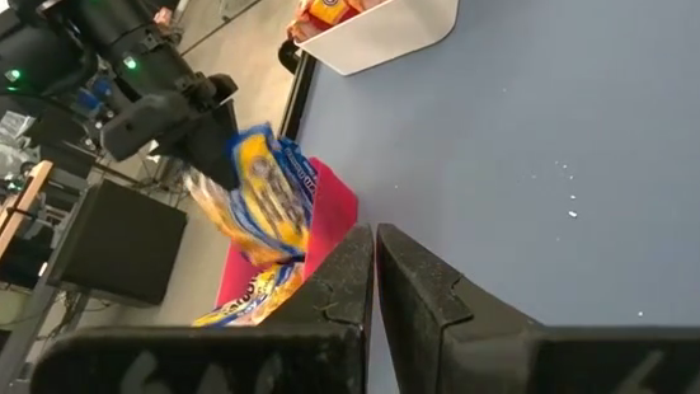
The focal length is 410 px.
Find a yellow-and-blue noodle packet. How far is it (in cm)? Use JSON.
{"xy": [261, 214], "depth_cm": 38.3}
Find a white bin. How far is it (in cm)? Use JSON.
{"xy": [410, 20], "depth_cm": 43.7}
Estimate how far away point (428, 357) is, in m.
0.06
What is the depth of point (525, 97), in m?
0.35
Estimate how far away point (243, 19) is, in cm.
376.8
